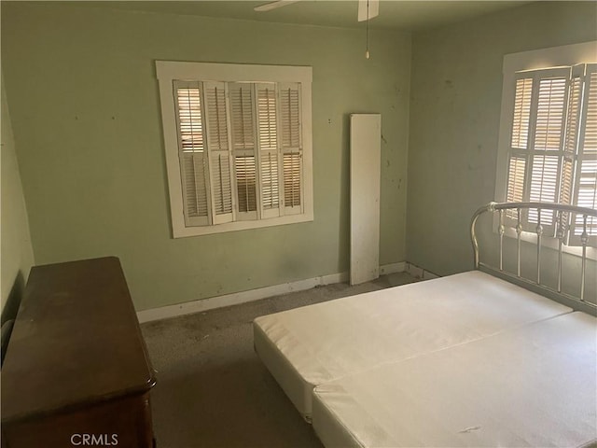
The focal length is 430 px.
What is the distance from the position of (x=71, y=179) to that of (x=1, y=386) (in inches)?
82.5

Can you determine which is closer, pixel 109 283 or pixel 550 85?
pixel 109 283

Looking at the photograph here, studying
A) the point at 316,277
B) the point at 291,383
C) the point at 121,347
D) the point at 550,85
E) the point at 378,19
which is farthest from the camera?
the point at 316,277

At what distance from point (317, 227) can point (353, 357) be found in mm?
1988

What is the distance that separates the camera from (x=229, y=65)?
11.2 ft

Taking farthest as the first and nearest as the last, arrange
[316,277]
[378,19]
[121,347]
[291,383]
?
1. [316,277]
2. [378,19]
3. [291,383]
4. [121,347]

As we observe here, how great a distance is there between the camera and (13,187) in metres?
2.67

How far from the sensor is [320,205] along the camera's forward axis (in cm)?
404

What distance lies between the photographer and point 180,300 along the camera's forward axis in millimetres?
3631

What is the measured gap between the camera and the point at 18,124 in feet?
9.55

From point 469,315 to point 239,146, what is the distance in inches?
84.8

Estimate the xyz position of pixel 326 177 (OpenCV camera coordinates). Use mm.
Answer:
(255, -428, 4004)

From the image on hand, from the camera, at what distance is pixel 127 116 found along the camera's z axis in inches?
126

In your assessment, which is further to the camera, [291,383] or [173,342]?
[173,342]

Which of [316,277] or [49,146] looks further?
[316,277]

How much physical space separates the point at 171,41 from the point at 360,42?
1677 mm

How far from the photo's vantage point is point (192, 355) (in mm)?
3029

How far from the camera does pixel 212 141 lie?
345cm

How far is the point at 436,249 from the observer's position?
4.15 metres

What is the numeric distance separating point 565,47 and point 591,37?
0.15 m

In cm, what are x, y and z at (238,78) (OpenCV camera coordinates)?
(-48, -116, 345)

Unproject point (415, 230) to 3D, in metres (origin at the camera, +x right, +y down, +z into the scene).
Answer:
(1.19, 0.06, 4.39)

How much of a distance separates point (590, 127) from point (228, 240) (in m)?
2.71
